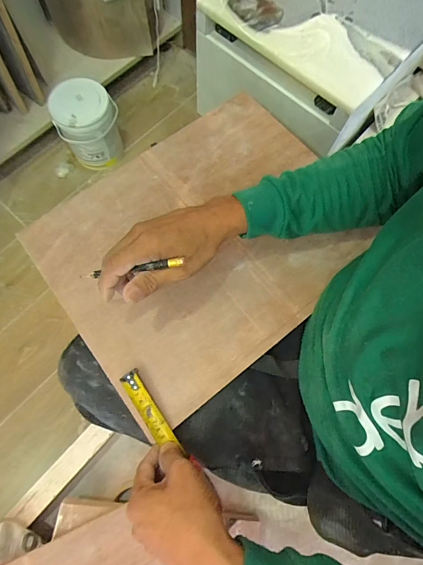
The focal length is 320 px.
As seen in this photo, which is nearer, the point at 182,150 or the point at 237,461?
the point at 237,461

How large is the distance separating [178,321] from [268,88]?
468 mm

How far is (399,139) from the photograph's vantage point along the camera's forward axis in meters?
0.351

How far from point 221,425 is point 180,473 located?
104 millimetres

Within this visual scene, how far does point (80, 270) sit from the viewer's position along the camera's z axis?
18.05 inches

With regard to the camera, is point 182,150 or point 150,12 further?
point 150,12

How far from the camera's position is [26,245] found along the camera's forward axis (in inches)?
18.60

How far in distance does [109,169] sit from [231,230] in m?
0.882

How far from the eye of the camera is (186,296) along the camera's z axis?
0.442 meters

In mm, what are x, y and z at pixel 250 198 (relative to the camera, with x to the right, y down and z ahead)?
(46, -99, 374)

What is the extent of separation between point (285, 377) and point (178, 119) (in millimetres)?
1080

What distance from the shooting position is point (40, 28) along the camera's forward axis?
102.3 cm

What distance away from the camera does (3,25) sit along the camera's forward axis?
831mm

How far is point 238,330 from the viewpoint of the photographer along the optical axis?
0.427 m

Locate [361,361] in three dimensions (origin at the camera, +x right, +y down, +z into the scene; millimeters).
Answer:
(144, 76, 303)

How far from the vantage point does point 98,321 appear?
1.418ft

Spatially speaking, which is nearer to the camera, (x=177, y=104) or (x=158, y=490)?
(x=158, y=490)

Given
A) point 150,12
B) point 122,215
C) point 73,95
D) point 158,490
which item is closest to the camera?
point 158,490

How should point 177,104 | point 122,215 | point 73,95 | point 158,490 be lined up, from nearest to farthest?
point 158,490 < point 122,215 < point 73,95 < point 177,104

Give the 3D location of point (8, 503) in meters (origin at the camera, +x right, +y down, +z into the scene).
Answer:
(-0.524, 0.570, 0.816)

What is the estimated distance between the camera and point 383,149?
37.3 cm

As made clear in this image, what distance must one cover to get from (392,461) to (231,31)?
0.693m

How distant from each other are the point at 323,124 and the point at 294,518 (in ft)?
2.199
